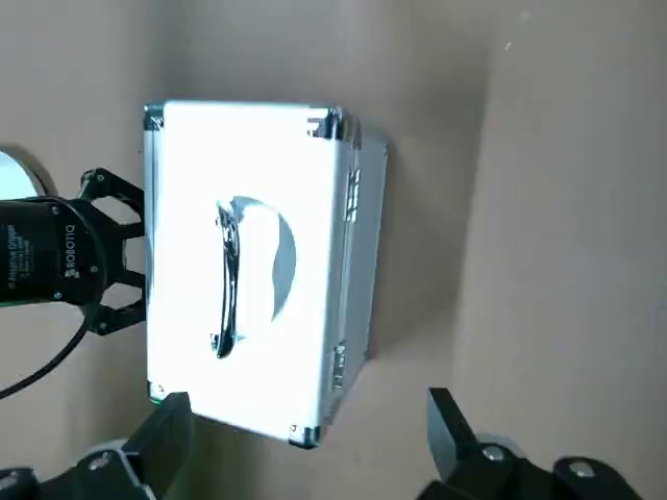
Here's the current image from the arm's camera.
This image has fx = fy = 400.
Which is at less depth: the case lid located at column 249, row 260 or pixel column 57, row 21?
case lid located at column 249, row 260
